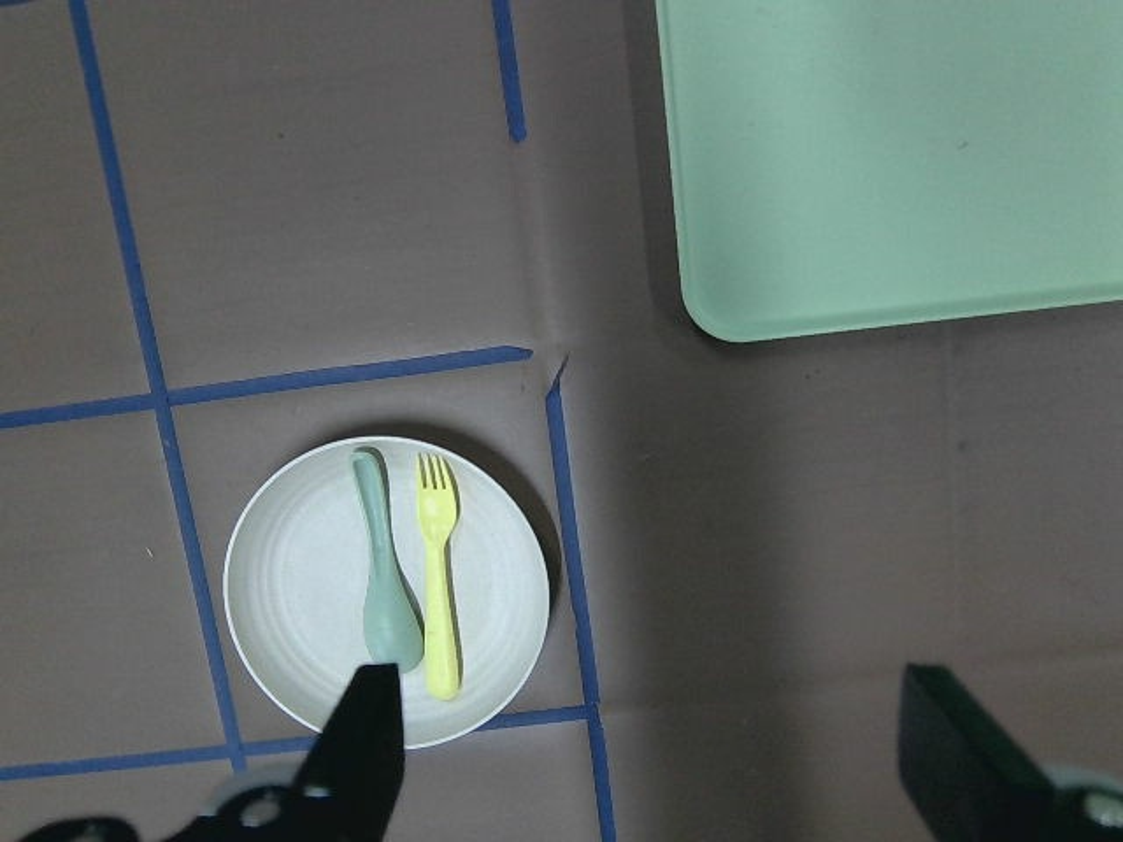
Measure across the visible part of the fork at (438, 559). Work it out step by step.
True span ≈ 15.7 cm
Endpoints: (436, 456), (441, 698)
Span in the image = √((441 - 436)² + (698 - 456)²) = 242 px
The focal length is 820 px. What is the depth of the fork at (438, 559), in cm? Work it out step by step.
Distance = focal length × true span / span in the image = 820 × 15.7 / 242 = 53.2 cm
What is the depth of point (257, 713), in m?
0.547
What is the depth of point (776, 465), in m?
0.509
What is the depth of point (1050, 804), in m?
0.099
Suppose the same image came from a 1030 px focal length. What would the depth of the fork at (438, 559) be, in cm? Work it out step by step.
Distance = focal length × true span / span in the image = 1030 × 15.7 / 242 = 66.8 cm
